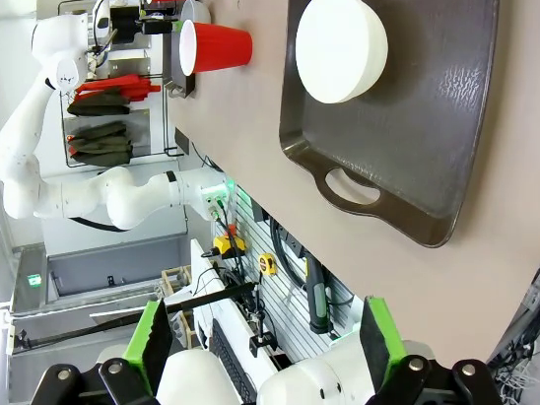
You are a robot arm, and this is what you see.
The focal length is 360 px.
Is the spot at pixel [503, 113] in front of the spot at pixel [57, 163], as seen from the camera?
Yes.
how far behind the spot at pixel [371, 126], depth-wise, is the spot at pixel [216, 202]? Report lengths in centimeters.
Roughly 77.7 cm.
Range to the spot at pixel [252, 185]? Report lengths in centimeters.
Roughly 66.3 cm.
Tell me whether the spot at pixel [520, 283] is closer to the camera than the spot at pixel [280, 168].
Yes.
